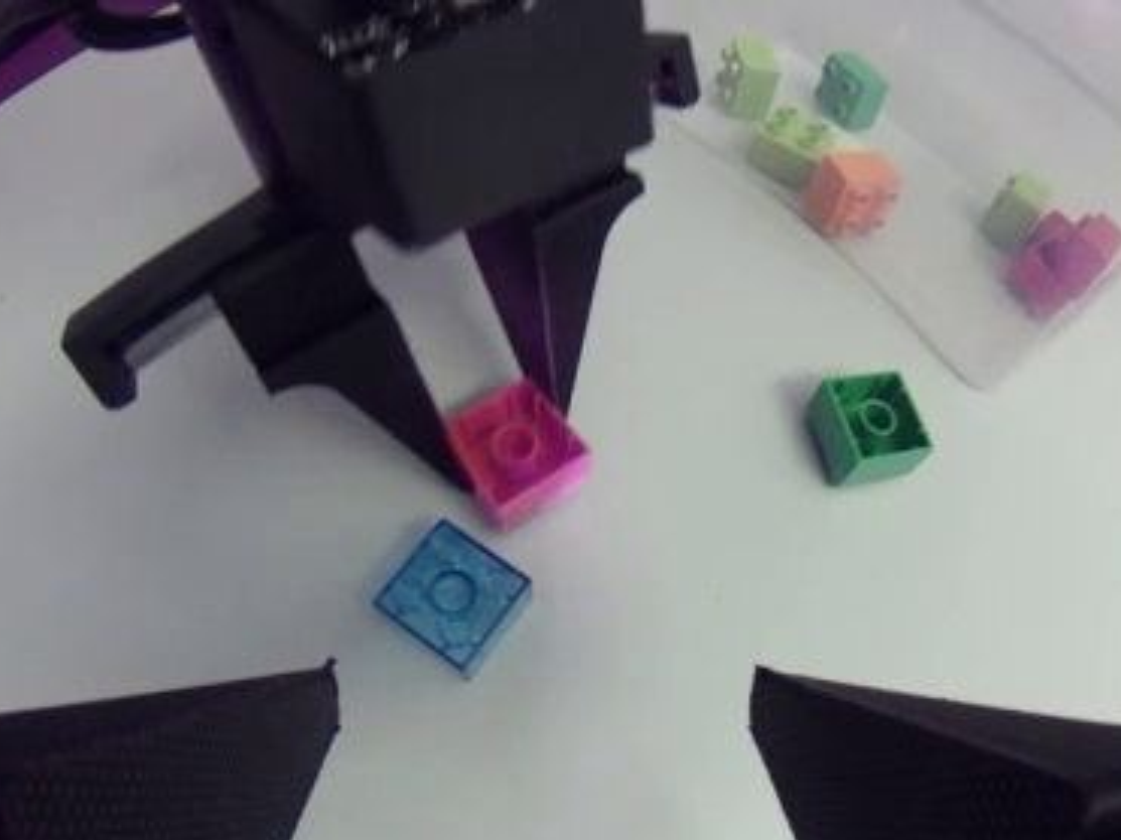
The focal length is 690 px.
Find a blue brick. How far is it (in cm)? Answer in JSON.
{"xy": [451, 593], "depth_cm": 18.3}
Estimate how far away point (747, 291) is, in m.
0.250
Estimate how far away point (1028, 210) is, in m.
0.180
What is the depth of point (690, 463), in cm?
21.9
